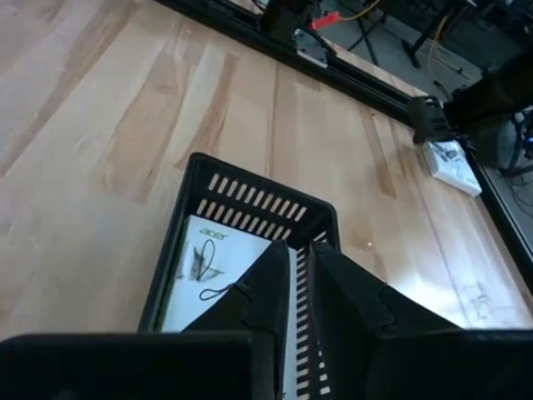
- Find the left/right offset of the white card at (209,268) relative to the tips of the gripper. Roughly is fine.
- Left: 5 cm.
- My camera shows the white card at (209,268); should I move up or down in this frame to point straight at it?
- Down.
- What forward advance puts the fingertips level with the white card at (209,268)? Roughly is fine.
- 10 cm.
